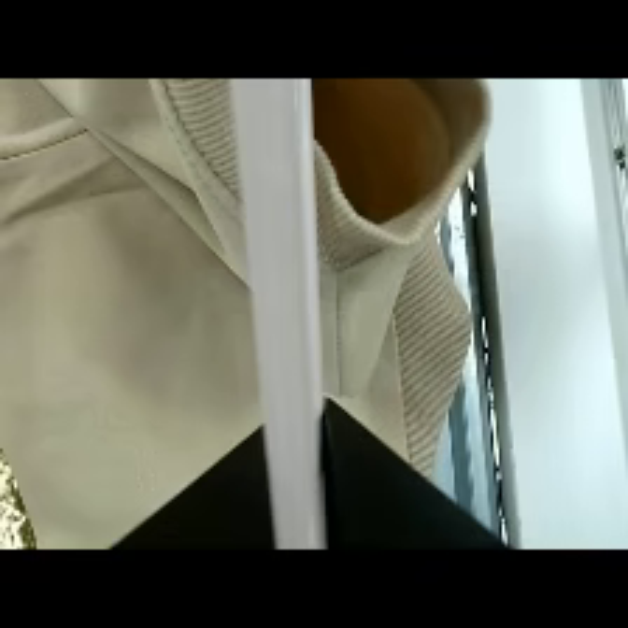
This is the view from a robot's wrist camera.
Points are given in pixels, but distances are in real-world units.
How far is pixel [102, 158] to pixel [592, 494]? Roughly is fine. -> 11 inches or so.
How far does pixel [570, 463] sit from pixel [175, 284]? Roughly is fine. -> Estimated: 8 inches.
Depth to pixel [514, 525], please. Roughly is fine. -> 13 inches from the camera.
